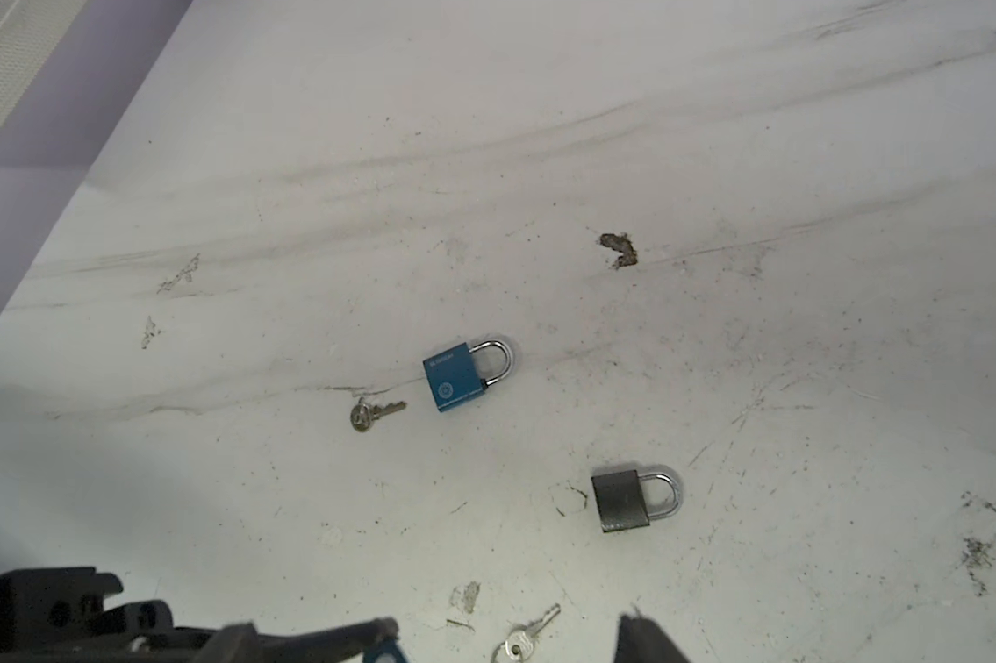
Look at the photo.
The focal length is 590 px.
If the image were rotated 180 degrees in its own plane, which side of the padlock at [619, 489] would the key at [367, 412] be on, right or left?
right
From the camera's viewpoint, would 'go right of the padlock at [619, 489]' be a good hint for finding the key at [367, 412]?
no
